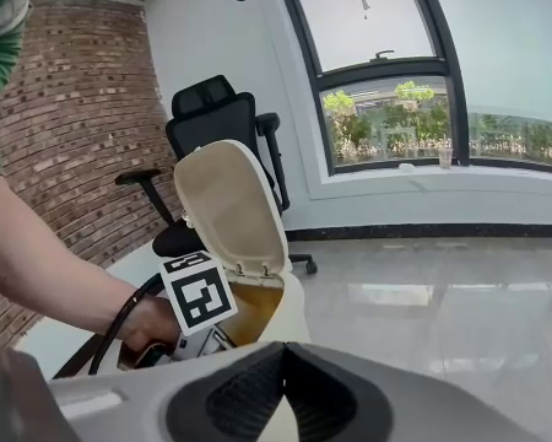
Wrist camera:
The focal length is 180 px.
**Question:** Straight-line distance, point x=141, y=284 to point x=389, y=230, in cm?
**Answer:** around 164.2 cm

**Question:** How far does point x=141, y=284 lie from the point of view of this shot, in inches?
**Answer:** around 42.0 in

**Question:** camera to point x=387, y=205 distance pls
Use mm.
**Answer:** around 958 mm

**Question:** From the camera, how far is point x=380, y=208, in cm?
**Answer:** around 97.9 cm

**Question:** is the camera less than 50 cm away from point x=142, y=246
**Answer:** no

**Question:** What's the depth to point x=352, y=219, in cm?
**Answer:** around 107.8 cm

